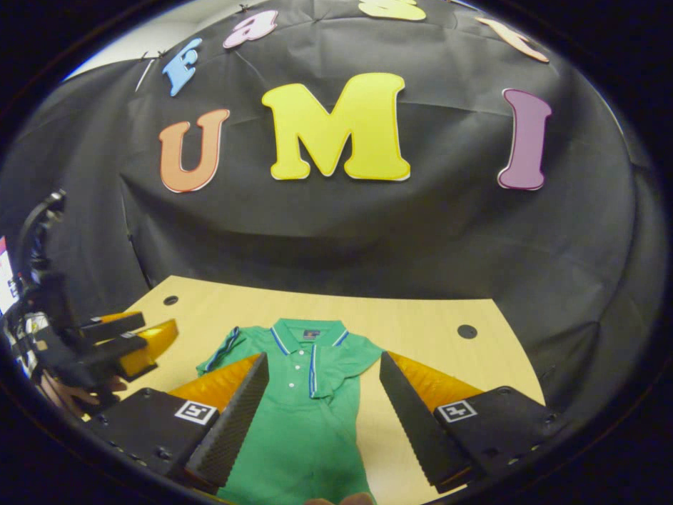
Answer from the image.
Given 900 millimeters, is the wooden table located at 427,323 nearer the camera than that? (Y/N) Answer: Y
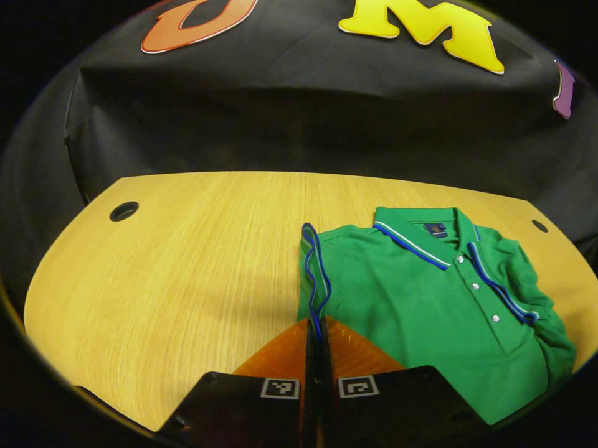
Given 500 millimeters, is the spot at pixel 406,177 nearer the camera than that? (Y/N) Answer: Y
